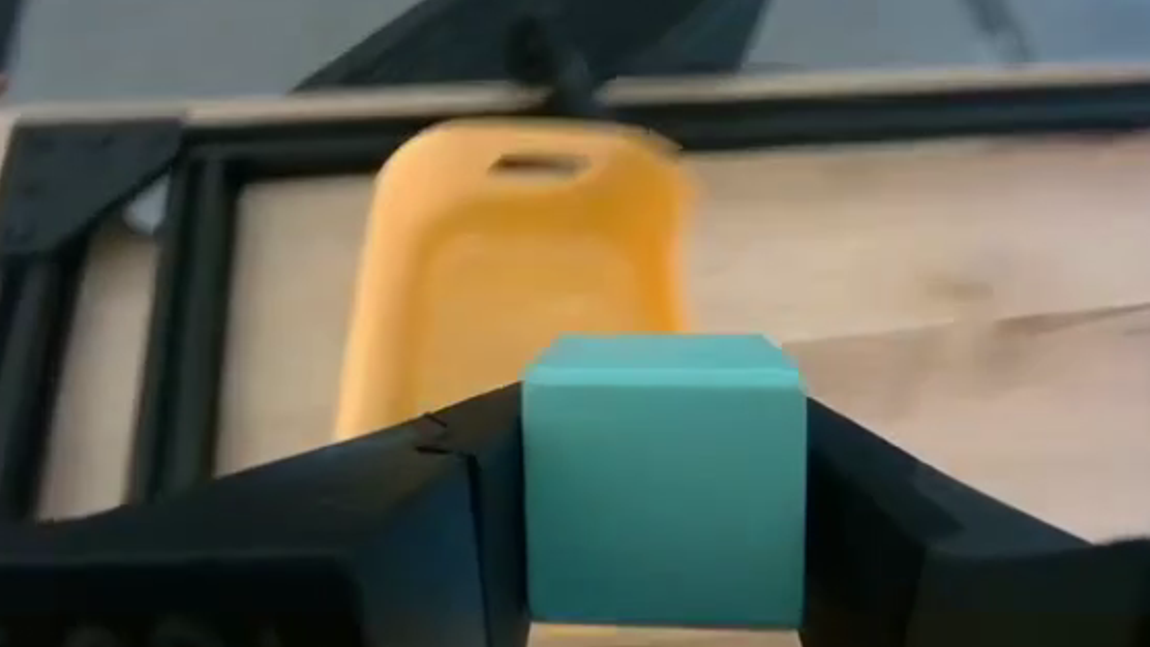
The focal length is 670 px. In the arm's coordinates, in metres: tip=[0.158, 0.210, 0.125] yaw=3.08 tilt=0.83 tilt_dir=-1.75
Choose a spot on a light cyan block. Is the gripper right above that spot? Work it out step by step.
Light cyan block: at (660, 433)
Spot straight below the gripper: (651, 413)
Offset right in the picture ≈ -0.005 m
Offset up in the picture ≈ -0.012 m
Picture right, in the arm's axes = (cos(yaw), sin(yaw)) = (cos(3.08), sin(3.08)) = (-0.998, 0.062)
Picture up, in the arm's axes = (-sin(yaw), cos(yaw)) = (-0.062, -0.998)
Move = offset right × picture right + offset up × picture up = -0.005 × (-0.998, 0.062) + (-0.012) × (-0.062, -0.998) = (0.006, 0.012) m
Target = tip + move = (0.158, 0.210) + (0.006, 0.012) = (0.164, 0.222) m
Length of the move = √(0.006² + 0.012²) = 0.013 m
Lined up (within 0.02 m)? 0.013 < 0.02, so yes
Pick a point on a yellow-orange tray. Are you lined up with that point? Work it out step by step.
Yellow-orange tray: at (511, 257)
Spot straight below the gripper: (651, 413)
Offset right in the picture ≈ -0.025 m
Offset up in the picture ≈ 0.104 m
Picture right, in the arm's axes = (cos(yaw), sin(yaw)) = (cos(3.08), sin(3.08)) = (-0.998, 0.062)
Picture up, in the arm's axes = (-sin(yaw), cos(yaw)) = (-0.062, -0.998)
Move = offset right × picture right + offset up × picture up = -0.025 × (-0.998, 0.062) + 0.104 × (-0.062, -0.998) = (0.019, -0.105) m
Target = tip + move = (0.158, 0.210) + (0.019, -0.105) = (0.177, 0.105) m
Length of the move = √(0.019² + (-0.105)²) = 0.107 m
Lined up (within 0.02 m)? 0.107 ≥ 0.02, so no
